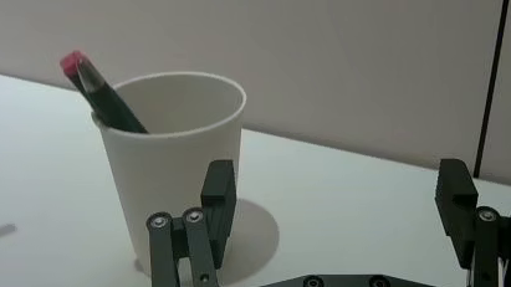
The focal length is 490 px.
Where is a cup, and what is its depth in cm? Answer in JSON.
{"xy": [188, 109], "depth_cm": 33.7}
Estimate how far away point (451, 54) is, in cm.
39.5
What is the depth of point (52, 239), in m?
0.34
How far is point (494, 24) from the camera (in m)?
0.38
